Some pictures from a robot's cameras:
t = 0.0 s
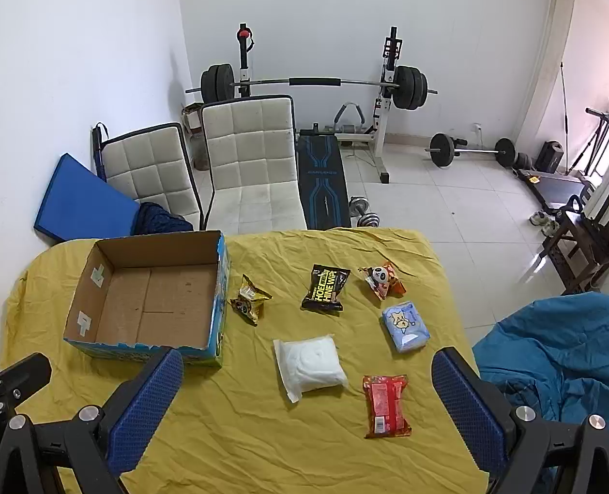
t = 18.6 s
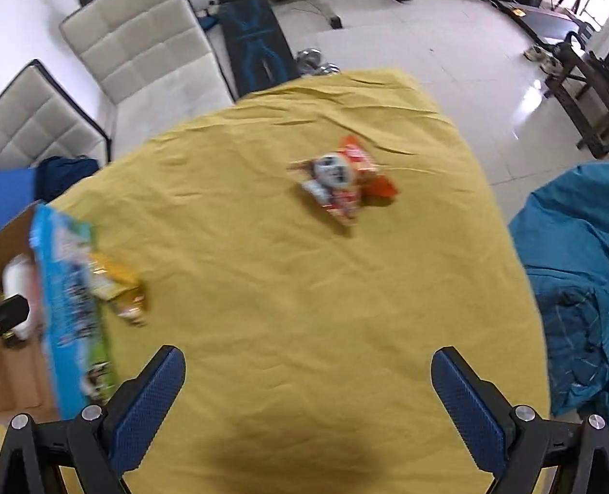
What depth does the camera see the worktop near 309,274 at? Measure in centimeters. 30.2
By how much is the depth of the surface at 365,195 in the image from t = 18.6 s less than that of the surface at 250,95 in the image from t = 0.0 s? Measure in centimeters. 167.4
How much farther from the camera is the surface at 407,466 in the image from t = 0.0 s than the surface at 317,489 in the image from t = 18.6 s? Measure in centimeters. 15.9
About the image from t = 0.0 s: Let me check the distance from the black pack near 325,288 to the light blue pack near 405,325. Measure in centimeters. 19.0
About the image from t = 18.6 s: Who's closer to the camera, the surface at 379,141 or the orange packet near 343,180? orange packet near 343,180
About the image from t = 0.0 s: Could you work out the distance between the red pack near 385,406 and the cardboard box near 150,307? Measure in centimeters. 53.7
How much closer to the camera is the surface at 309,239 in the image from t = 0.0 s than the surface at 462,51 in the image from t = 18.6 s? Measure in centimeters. 56.8
